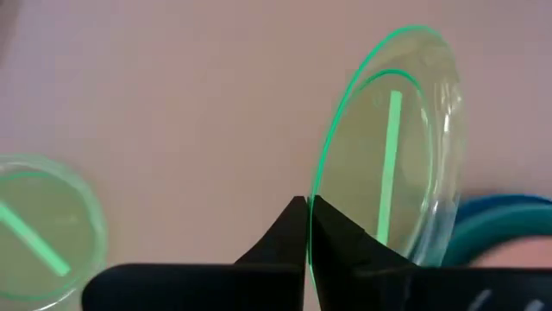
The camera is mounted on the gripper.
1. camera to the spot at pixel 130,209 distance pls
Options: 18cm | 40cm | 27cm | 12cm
27cm
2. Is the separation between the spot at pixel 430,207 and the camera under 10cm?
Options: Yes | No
No
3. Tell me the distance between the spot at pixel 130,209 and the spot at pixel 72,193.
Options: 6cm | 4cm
6cm
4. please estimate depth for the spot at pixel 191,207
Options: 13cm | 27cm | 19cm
27cm
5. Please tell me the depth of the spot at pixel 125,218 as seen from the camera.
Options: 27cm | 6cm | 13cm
27cm
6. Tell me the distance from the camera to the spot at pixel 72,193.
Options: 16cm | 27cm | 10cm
27cm
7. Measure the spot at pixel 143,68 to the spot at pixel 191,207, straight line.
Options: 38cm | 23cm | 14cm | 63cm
14cm
